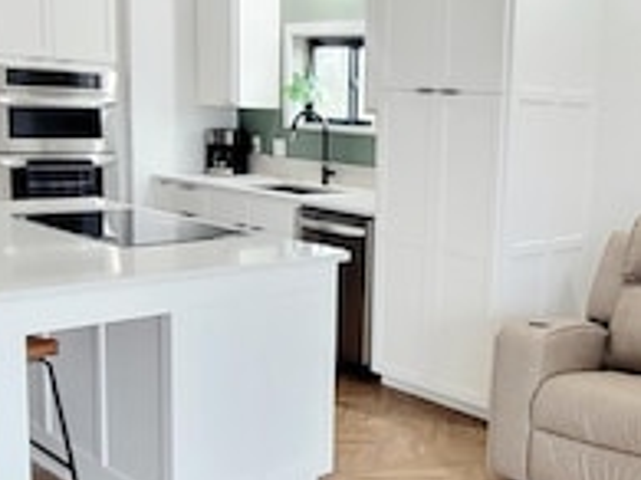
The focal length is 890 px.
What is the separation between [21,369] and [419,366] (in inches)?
76.8

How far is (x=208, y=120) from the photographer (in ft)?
20.0

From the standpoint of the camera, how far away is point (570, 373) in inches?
117

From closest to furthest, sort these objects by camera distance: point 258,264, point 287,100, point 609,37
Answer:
point 258,264
point 609,37
point 287,100

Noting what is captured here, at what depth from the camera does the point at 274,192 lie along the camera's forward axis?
15.6 ft

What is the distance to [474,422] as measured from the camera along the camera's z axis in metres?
3.76

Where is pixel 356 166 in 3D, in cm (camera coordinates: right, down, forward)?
(24, -42, 511)

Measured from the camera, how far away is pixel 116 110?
5.80 metres

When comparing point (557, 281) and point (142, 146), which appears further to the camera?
point (142, 146)

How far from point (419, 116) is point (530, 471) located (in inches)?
62.5

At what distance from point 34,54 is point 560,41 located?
3181 millimetres

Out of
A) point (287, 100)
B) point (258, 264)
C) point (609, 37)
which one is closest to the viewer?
point (258, 264)

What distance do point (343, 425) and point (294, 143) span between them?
7.44 ft

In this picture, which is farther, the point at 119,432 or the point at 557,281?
the point at 557,281

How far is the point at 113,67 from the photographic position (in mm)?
5759

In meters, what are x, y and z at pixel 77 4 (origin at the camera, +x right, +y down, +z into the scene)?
(-1.32, -1.35, 5.59)

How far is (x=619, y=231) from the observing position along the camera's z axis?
3461 mm

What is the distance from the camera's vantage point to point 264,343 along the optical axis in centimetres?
281

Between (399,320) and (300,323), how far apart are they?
48.0 inches

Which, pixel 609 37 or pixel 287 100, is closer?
pixel 609 37

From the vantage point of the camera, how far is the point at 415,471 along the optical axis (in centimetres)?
328

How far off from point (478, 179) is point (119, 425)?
5.19ft

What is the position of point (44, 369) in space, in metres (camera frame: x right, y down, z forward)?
(-0.90, 0.45, 3.40)
